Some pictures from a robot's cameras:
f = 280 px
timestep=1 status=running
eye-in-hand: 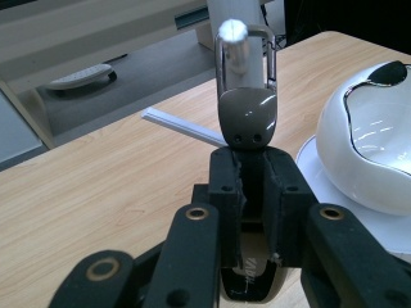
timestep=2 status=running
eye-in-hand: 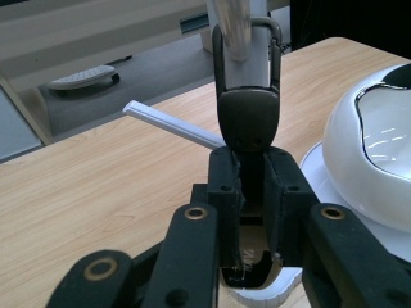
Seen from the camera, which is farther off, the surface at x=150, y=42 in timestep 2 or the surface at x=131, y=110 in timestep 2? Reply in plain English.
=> Seen from the camera, of the surface at x=150, y=42 in timestep 2 and the surface at x=131, y=110 in timestep 2 the further one is the surface at x=150, y=42 in timestep 2.
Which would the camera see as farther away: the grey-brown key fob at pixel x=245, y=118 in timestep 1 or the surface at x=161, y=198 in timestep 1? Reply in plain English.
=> Comparing how far the grey-brown key fob at pixel x=245, y=118 in timestep 1 and the surface at x=161, y=198 in timestep 1 are from the camera, the farther is the surface at x=161, y=198 in timestep 1.
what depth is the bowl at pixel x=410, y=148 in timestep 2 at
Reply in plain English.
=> The z-distance from the camera to the bowl at pixel x=410, y=148 in timestep 2 is 24.7 centimeters.
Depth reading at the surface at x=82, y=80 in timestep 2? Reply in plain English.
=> By my estimate, the surface at x=82, y=80 in timestep 2 is 173.1 centimeters from the camera.
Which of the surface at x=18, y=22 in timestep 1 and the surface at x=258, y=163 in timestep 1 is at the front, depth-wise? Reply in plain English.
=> Looking at the surface at x=18, y=22 in timestep 1 and the surface at x=258, y=163 in timestep 1, the camera sits closer to the surface at x=258, y=163 in timestep 1.
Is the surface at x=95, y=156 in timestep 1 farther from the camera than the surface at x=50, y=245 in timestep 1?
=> Yep.
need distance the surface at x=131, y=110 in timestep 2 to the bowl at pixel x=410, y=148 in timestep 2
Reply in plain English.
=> The surface at x=131, y=110 in timestep 2 and the bowl at pixel x=410, y=148 in timestep 2 are 25.5 centimeters apart.
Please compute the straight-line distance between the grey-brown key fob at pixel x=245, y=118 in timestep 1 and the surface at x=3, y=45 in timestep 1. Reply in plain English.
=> The distance separating the grey-brown key fob at pixel x=245, y=118 in timestep 1 and the surface at x=3, y=45 in timestep 1 is roughly 135.8 centimeters.
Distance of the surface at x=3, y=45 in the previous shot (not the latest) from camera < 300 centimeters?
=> Yep.
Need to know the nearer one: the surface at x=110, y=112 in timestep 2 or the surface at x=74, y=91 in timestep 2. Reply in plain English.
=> From the camera's viewpoint, the closer of the surface at x=110, y=112 in timestep 2 and the surface at x=74, y=91 in timestep 2 is the surface at x=110, y=112 in timestep 2.
